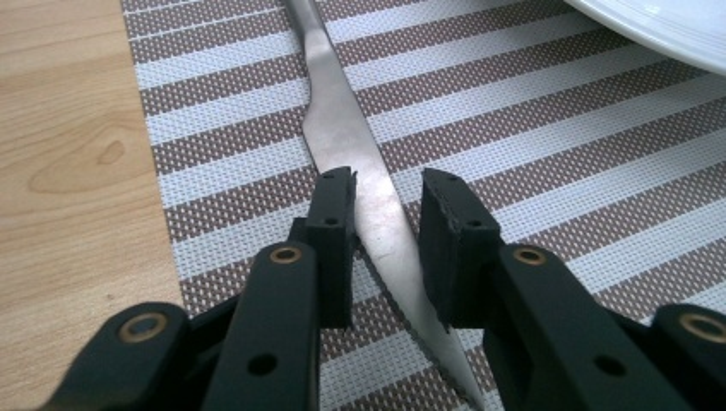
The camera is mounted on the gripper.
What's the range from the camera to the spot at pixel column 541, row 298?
60 millimeters or so.
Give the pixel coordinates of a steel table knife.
column 343, row 120
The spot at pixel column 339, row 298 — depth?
Roughly 78 millimeters from the viewpoint.
